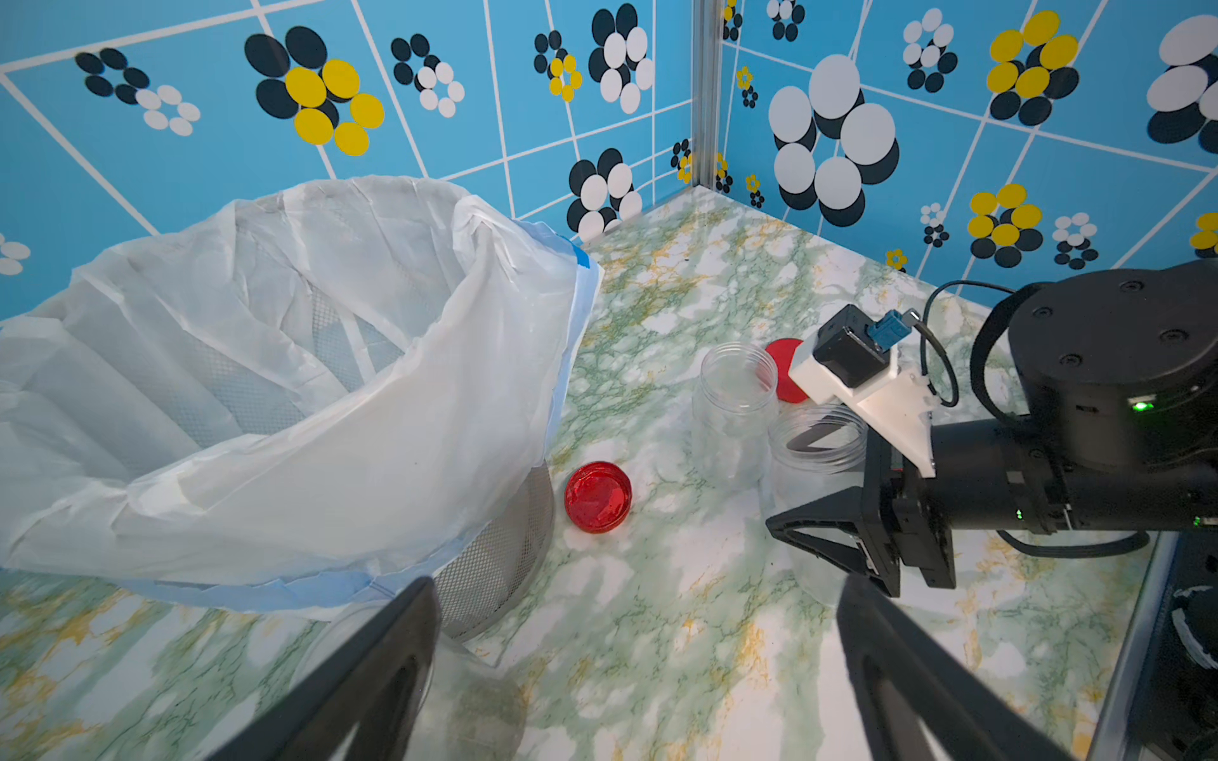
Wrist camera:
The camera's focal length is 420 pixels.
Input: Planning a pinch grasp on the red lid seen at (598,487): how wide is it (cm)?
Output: Approx. 6 cm
